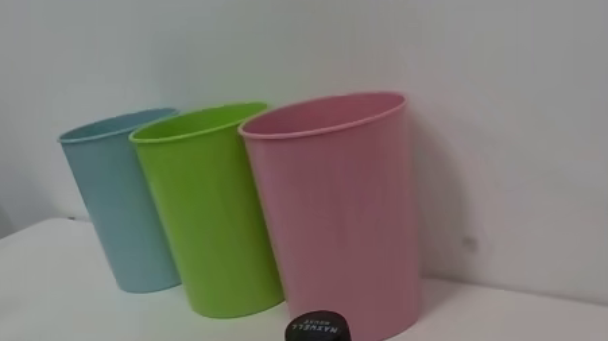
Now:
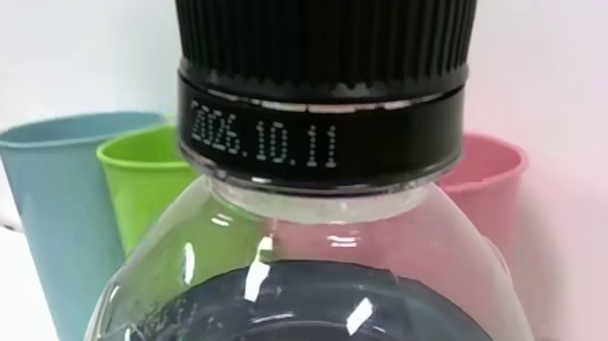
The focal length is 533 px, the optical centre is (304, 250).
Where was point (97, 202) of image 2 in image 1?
[135, 175]
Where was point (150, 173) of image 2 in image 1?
[165, 144]
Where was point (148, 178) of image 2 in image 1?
[164, 148]
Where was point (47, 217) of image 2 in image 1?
[101, 190]
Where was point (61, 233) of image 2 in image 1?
[112, 201]
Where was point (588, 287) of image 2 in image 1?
[485, 194]
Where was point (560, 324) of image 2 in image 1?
[472, 225]
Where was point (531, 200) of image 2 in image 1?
[436, 135]
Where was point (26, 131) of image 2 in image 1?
[79, 131]
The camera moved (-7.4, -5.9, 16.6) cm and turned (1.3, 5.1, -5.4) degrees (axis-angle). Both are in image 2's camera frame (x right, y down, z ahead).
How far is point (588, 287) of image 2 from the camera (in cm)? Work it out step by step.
Same point in image 1: (485, 194)
Lens distortion: small
With the camera's turn undone = (485, 194) rotated by (-1.3, -5.1, 5.4) degrees = (437, 222)
Shift in x = 437 - 588 = -151 px
Pixels from centre = 437 - 304 = 133 px
Depth = (focal length * move right - pixels from centre * move ahead) / shift = (533 * (-7.4) - 133 * 16.6) / (-151) = (-3944.2 - 2207.8) / (-151) = -6152 / (-151) = 40.7 cm
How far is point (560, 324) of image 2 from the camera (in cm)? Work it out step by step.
Same point in image 1: (472, 225)
Lens distortion: small
With the camera's turn undone = (472, 225) rotated by (-1.3, -5.1, 5.4) degrees = (422, 251)
Shift in x = 422 - 560 = -138 px
Pixels from centre = 422 - 304 = 118 px
Depth = (focal length * move right - pixels from centre * move ahead) / shift = (533 * (-7.4) - 118 * 16.6) / (-138) = (-3944.2 - 1958.8) / (-138) = -5903 / (-138) = 42.8 cm
